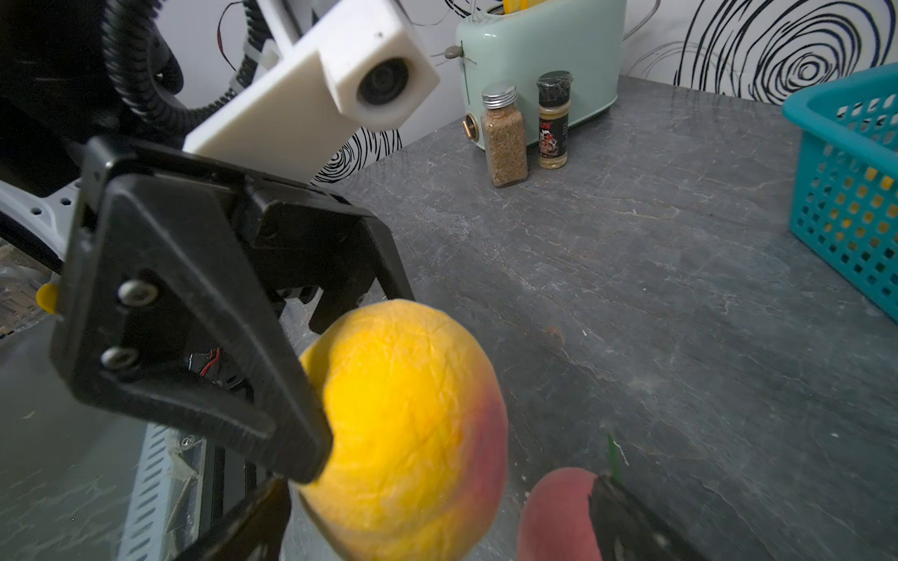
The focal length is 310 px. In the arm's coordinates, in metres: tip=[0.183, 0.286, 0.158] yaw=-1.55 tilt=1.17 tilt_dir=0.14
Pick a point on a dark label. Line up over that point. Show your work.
Dark label: pixel (553, 127)
Where the gripper would land: (441, 457)
Offset right in the image: about 0.114 m
Offset up in the image: about 0.382 m
Image right, in the arm's axes = (cos(yaw), sin(yaw)) = (cos(-1.55), sin(-1.55)) = (0.021, -1.000)
Image up, in the arm's axes = (-sin(yaw), cos(yaw)) = (1.000, 0.021)
Move = offset right * image right + offset up * image up = 0.114 * (0.021, -1.000) + 0.382 * (1.000, 0.021) = (0.384, -0.106) m
Goal = tip + move = (0.183, 0.286) + (0.384, -0.106) = (0.567, 0.180) m
Distance to move = sqrt(0.384^2 + (-0.106)^2) = 0.398 m
Already lined up (within 0.02 m)? 0.398 >= 0.02, so no
